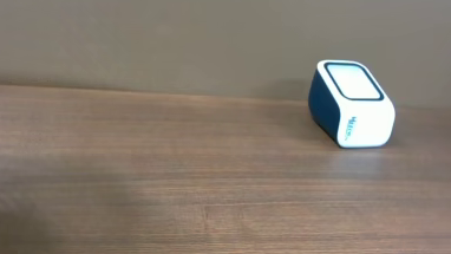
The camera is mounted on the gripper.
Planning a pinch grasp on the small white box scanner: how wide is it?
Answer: About 116 millimetres.
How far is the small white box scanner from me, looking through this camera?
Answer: About 513 millimetres.
